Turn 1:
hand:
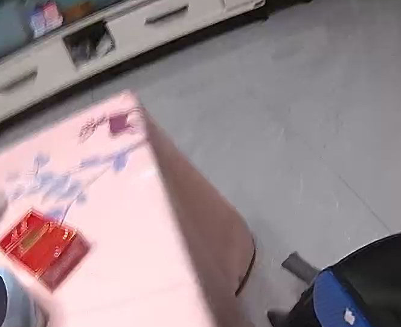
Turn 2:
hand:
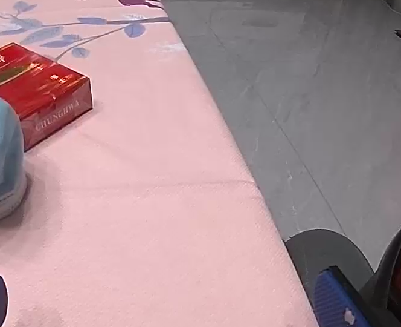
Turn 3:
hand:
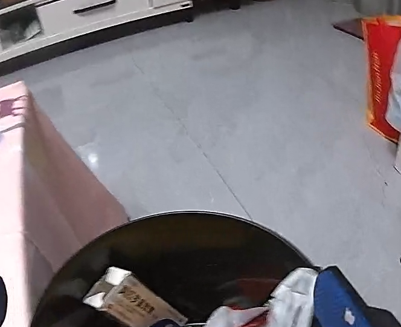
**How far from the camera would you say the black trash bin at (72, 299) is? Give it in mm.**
282

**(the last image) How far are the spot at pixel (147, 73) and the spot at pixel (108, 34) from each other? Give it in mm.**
574

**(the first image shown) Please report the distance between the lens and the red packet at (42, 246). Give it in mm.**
304

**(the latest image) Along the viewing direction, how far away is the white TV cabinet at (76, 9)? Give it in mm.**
1733

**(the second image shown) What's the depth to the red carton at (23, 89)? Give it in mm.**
198

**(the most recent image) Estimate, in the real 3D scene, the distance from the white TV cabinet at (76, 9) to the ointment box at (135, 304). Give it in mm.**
1784

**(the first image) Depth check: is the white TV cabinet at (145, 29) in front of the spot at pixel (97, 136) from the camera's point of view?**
no

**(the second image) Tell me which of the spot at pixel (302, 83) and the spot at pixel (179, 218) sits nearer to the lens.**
spot at pixel (179, 218)

